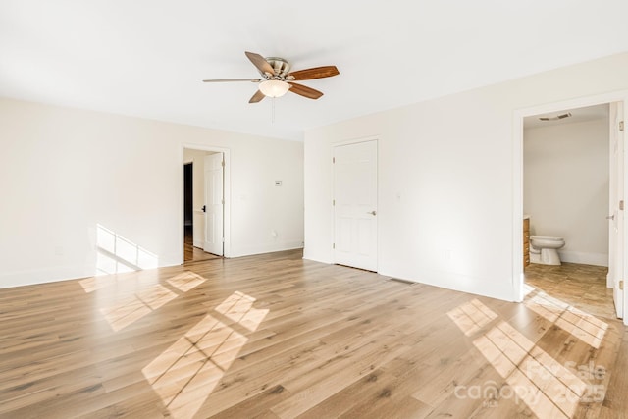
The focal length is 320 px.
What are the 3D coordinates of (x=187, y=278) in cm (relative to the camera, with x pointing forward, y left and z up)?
(469, 184, -100)

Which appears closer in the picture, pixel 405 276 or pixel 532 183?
pixel 405 276

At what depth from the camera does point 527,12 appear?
91.5 inches

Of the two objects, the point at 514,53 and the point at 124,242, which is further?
the point at 124,242

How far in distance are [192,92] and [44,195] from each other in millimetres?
2593

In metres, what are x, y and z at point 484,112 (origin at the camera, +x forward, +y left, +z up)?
(3.79, -2.01, 1.15)

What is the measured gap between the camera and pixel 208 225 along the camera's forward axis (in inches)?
271

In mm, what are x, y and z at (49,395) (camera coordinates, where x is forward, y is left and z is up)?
(1875, 1542, -1087)

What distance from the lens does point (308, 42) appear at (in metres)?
2.73

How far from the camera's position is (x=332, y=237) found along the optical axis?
18.9 ft

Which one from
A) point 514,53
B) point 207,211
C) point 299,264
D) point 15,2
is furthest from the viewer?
point 207,211

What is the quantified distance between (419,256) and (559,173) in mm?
3527

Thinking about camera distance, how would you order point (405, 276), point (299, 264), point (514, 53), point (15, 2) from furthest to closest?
point (299, 264) > point (405, 276) > point (514, 53) > point (15, 2)

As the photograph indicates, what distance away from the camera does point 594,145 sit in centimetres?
547

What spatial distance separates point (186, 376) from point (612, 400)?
8.22 feet

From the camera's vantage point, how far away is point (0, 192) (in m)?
4.18

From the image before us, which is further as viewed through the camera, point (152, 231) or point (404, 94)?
point (152, 231)

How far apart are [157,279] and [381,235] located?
3.37 metres

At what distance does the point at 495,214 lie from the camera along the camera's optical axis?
12.2ft

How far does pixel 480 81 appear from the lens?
144 inches

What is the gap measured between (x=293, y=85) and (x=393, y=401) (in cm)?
287

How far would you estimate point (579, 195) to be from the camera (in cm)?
564

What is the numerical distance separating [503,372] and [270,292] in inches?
101
